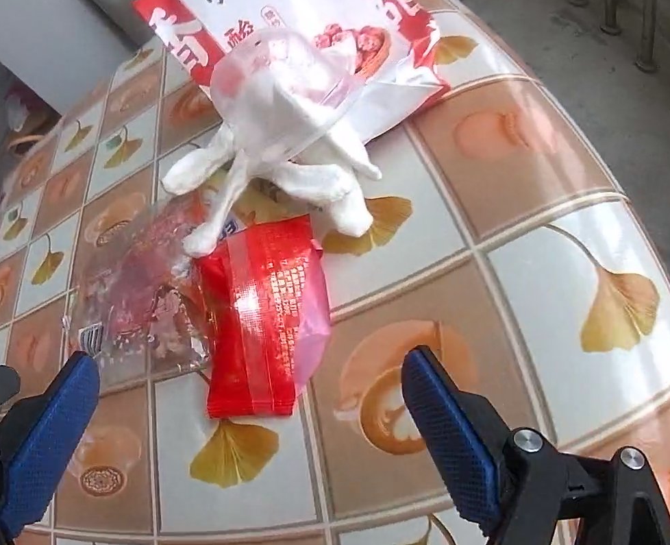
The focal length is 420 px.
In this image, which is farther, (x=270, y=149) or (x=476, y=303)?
(x=270, y=149)

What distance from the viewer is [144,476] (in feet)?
0.661

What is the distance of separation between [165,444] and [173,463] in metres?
0.013

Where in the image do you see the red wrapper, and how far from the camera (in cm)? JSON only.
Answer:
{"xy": [265, 319], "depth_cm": 18.7}

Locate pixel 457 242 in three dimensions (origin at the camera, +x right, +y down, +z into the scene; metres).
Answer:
(0.059, -0.013, 0.195)

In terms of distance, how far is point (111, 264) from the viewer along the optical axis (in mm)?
291

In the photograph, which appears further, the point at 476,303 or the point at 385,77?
the point at 385,77

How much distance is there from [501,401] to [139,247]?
0.237 m

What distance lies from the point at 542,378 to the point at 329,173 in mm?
133

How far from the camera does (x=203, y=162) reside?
247 mm

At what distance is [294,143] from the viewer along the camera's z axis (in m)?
0.200

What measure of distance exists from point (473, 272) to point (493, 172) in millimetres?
55

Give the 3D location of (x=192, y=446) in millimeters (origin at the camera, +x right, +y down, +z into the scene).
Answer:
(-71, 94, 202)

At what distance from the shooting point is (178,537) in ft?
0.583

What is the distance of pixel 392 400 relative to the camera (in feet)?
0.584

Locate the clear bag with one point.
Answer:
[142,306]

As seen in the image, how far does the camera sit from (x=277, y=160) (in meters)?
0.206

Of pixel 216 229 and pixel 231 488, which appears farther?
pixel 216 229

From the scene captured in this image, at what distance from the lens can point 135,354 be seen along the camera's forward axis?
0.244 m
